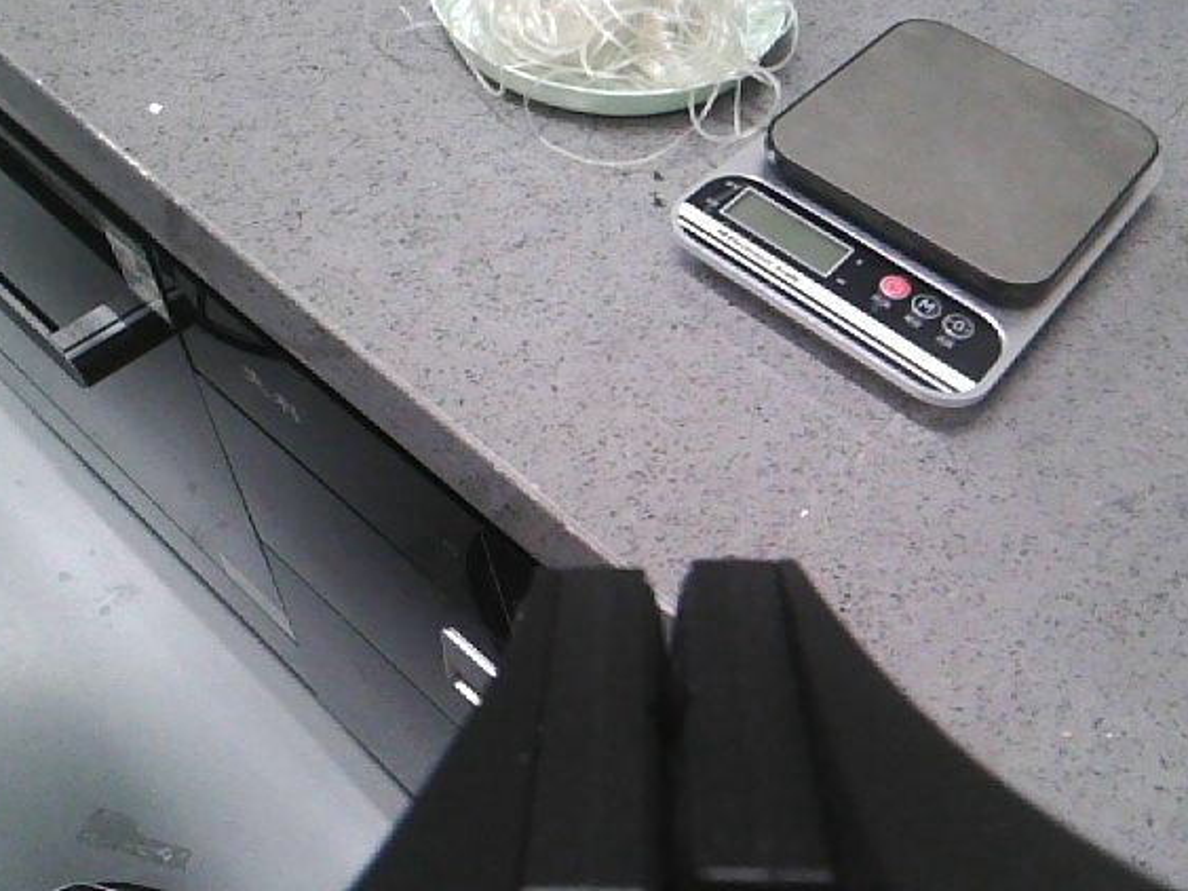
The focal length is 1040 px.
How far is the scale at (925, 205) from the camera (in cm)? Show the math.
Physical size: about 14.2 cm
Opposite edges: (792, 104), (1071, 290)
Size in the image = sqrt((1071 - 792)^2 + (290 - 104)^2) = 335 px
Distance from the camera = focal length * physical size / size in the image = 1040 * 14.2 / 335 = 44.1 cm
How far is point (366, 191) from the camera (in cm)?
45.2
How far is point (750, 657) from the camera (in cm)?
9.3
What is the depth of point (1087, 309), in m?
0.450
